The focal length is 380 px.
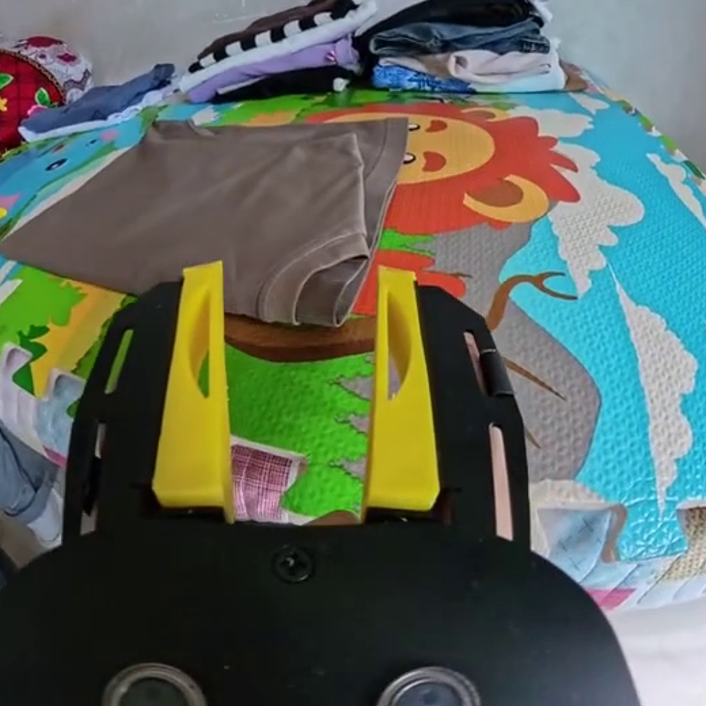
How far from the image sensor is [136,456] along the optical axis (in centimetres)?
6.5

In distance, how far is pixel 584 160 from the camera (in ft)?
1.63

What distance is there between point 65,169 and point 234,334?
32.07 inches

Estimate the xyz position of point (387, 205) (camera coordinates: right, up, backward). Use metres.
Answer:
(0.045, 0.173, -0.437)

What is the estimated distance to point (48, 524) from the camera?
34.01 inches

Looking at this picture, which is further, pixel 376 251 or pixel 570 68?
pixel 570 68

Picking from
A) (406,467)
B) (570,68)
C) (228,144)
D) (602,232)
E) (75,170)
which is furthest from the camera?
(570,68)

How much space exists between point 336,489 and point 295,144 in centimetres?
50.5

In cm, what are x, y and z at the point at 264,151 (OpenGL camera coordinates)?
(-13.4, 31.2, -52.9)

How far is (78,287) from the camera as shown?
0.39 meters

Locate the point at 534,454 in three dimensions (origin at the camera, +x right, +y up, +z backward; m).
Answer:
(0.129, -0.075, -0.262)

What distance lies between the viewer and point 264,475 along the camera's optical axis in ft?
0.89

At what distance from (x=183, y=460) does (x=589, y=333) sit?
350 millimetres

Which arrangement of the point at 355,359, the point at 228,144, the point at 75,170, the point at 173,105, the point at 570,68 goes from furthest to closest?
the point at 173,105 → the point at 570,68 → the point at 75,170 → the point at 228,144 → the point at 355,359

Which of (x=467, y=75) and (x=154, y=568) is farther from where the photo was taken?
(x=467, y=75)

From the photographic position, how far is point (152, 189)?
18.86 inches

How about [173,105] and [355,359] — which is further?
[173,105]

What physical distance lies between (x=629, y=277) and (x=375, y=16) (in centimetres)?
83.9

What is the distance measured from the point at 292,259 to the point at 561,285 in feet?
0.86

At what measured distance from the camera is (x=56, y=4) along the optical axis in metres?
0.89

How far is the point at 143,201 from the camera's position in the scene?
0.46 m

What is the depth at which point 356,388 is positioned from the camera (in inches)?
11.98

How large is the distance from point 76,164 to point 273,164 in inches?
24.87
